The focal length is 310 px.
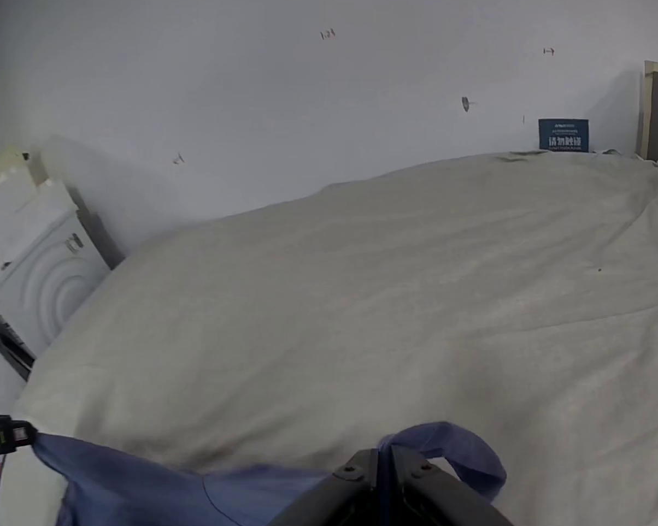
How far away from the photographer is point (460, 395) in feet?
0.89

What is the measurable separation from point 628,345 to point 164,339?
73.3 centimetres

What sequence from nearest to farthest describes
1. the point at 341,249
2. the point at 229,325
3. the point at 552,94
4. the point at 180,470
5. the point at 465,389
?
the point at 465,389
the point at 180,470
the point at 229,325
the point at 341,249
the point at 552,94

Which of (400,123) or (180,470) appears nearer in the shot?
(180,470)

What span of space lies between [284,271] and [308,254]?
5.7 cm

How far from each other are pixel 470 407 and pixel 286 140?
36.40 inches

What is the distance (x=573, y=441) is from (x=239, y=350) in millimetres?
441

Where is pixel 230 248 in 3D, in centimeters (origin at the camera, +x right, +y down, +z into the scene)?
(-26.0, -4.4, 80.4)

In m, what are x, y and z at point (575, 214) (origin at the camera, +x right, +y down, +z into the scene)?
(0.433, -0.107, 0.437)

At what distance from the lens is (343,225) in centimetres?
66.9

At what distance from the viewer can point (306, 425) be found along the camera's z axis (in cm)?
30.6

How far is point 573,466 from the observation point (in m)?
0.17

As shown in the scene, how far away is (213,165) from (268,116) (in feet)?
0.89

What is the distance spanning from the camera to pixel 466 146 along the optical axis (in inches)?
33.44

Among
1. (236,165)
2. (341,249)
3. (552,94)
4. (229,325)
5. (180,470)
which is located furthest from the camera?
(236,165)

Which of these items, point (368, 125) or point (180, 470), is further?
point (368, 125)

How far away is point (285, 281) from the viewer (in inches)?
22.00

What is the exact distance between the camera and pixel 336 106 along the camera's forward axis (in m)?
0.87

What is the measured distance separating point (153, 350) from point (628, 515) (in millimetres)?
725

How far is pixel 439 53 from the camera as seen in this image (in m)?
0.72

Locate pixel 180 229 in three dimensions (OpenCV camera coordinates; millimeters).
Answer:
(-630, -159, 1245)

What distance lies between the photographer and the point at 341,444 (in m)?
0.28

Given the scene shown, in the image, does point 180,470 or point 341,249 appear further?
point 341,249
